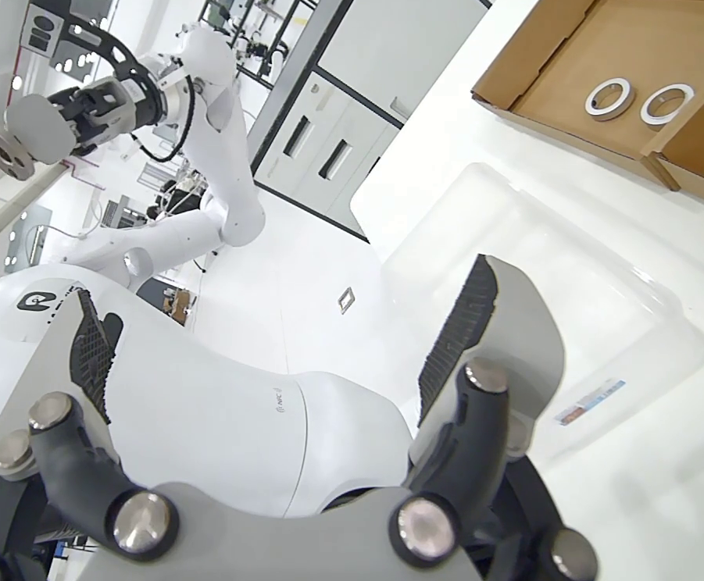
<question>distance from the surface at [206, 92] to the surface at [203, 404] in centimeters?</question>
<answer>Approximately 38.4 centimeters.</answer>
<question>How far is the surface at [123, 394] from where the picture was taken in centimeters?</question>
<answer>Maybe 35.2 centimeters.</answer>
<question>Compare the depth of the surface at [203, 404] and the surface at [409, 437]; which is closer to the camera?</question>
<answer>It looks like the surface at [203, 404] is nearer.</answer>
<question>How far off is the surface at [409, 437] from the surface at [523, 123] in centimeters?</question>
<answer>They're about 47.7 centimeters apart.</answer>
